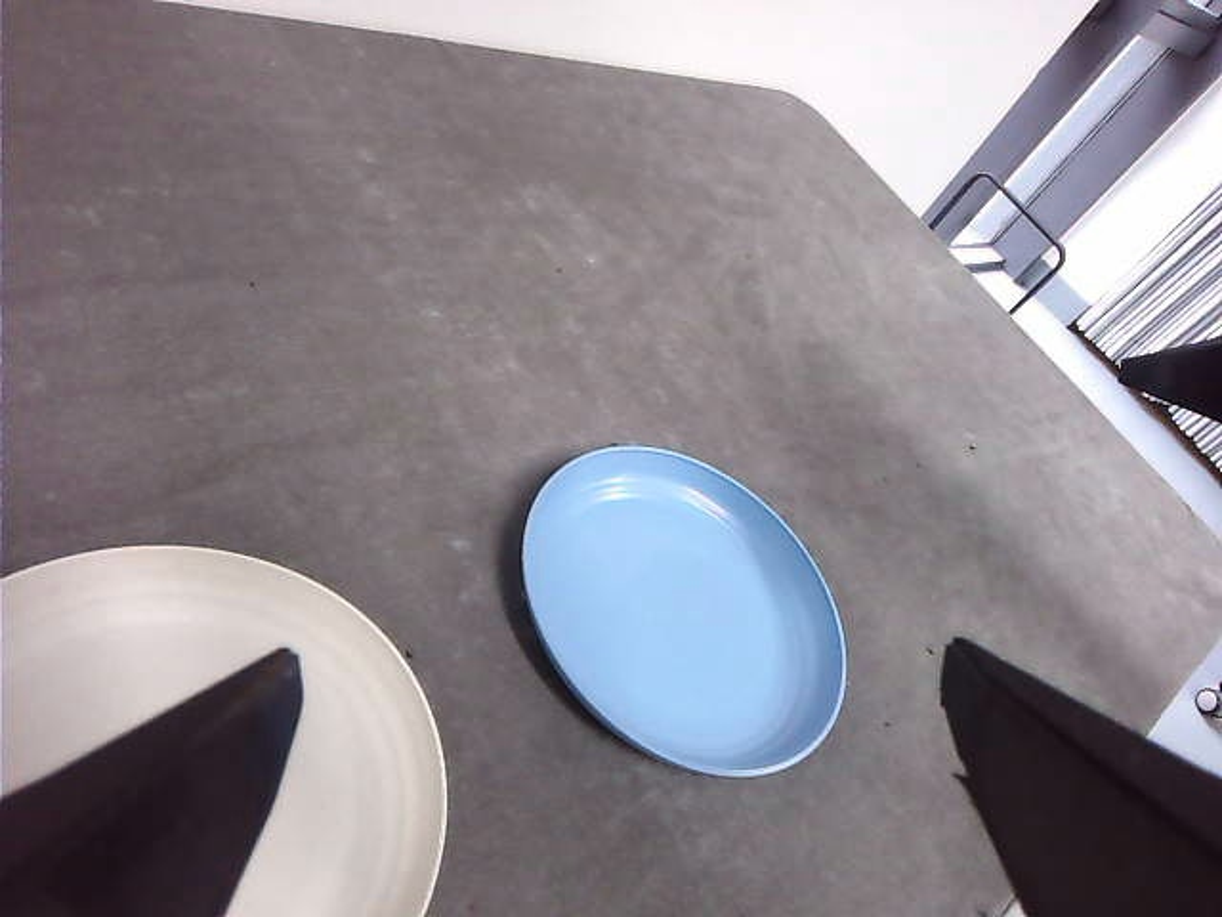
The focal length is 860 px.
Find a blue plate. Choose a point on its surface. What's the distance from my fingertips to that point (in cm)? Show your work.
Where the fingertips would meet: pixel (632, 667), depth ~ 12.3 cm
Blue plate: pixel (682, 608), depth ~ 48.6 cm
Ahead = object depth - fingertip depth = 48.6 - 12.3 = 36.3 cm
Right of the fingertips ~ 3.1 cm
Down from the fingertips ~ 5.4 cm
Total distance = sqrt(ahead**2 + right**2 + down**2) = sqrt(36.3**2 + 3.1**2 + 5.4**2) = 36.8 cm
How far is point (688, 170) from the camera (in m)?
0.85
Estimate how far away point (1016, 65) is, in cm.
139.6
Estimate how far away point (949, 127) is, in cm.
143.8
